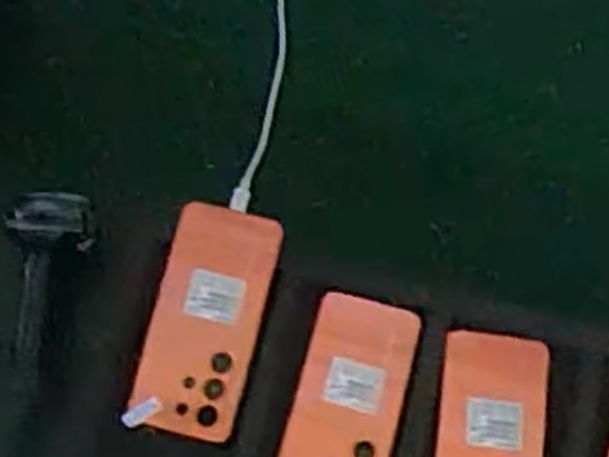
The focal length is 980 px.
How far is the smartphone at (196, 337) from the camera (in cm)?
74.1
